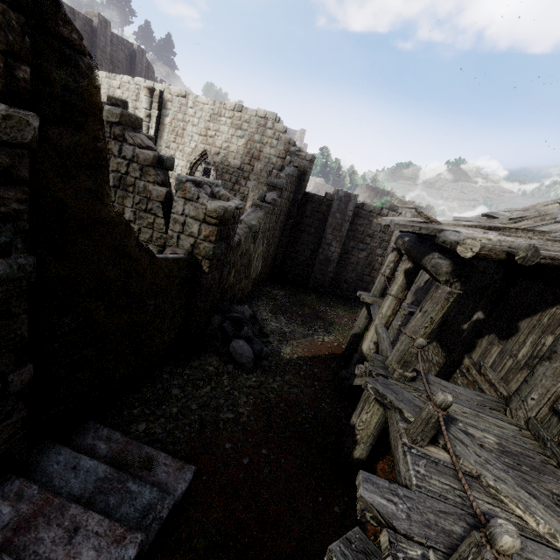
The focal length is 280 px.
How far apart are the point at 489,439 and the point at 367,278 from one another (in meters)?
14.8

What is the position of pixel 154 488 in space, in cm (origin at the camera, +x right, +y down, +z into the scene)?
(-189, 314, 422)

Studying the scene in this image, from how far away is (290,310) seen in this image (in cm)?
1371

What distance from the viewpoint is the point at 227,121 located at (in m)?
16.0

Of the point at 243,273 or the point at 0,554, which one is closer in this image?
the point at 0,554

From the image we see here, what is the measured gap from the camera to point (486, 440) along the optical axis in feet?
13.3

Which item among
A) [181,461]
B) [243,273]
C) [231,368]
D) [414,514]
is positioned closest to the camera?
[414,514]

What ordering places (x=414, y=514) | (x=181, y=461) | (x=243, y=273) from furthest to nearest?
(x=243, y=273)
(x=181, y=461)
(x=414, y=514)

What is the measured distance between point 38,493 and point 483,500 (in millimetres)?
5361

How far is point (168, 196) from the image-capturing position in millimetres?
7645

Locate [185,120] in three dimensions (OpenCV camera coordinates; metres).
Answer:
(-5.59, -9.49, 16.64)

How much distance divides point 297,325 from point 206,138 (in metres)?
12.4

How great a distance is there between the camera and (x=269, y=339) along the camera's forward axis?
10336 millimetres

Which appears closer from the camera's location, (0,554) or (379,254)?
(0,554)

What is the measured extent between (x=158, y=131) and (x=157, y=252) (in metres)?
13.1

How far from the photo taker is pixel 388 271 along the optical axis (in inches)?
363

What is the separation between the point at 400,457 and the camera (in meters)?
3.54

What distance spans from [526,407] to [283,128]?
15.5 m

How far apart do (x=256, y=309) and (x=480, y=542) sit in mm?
10782

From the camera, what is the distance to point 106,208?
4.13m

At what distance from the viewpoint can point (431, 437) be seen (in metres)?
3.54

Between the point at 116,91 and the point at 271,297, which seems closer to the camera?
the point at 271,297

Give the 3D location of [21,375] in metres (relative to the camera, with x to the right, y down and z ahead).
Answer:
(-3.14, 1.16, 3.40)
